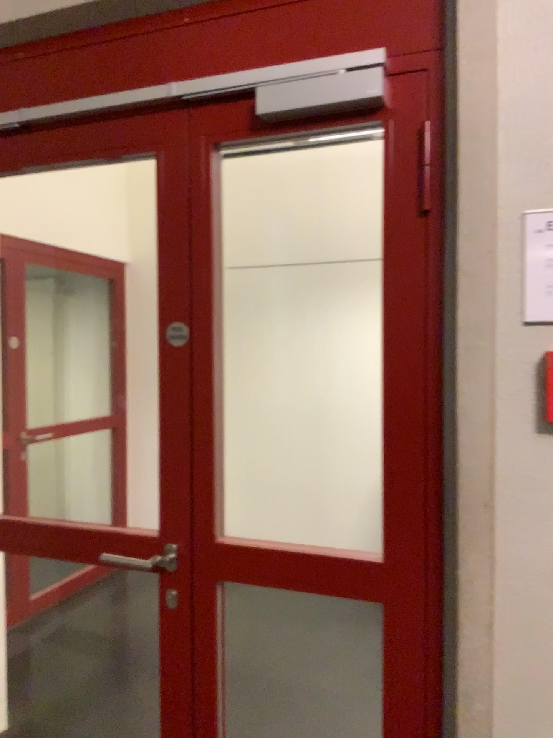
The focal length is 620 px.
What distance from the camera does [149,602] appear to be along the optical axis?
377 centimetres

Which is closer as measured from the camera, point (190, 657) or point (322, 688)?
point (190, 657)

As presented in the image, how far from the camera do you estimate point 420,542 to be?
1306 mm

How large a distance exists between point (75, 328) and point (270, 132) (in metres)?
3.83

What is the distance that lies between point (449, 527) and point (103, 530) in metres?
0.90

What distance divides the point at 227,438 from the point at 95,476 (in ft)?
3.39

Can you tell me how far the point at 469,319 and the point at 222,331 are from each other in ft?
10.7

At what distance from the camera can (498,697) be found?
1221mm

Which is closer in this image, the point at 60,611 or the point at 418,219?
the point at 418,219

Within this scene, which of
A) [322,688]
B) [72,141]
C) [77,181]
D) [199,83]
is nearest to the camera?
[199,83]

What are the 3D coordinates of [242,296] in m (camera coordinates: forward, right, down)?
(4.39, -0.24, -0.45)

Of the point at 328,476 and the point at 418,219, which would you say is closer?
the point at 418,219

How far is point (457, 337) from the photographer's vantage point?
1.20 metres

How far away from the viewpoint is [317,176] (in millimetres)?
4168

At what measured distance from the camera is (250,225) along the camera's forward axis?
437cm

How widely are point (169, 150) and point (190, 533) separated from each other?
933 mm

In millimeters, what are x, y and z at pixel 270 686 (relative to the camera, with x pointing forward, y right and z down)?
(2836, -21, 1487)

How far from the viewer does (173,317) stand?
1519 millimetres

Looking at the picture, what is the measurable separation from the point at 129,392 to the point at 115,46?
3130mm

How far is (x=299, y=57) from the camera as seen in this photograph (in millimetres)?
1386

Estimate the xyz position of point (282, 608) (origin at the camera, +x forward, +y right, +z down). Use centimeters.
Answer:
(364, 4, 145)

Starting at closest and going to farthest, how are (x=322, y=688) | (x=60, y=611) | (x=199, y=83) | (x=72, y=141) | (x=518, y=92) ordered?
(x=518, y=92)
(x=199, y=83)
(x=72, y=141)
(x=322, y=688)
(x=60, y=611)

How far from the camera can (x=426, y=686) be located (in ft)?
4.30
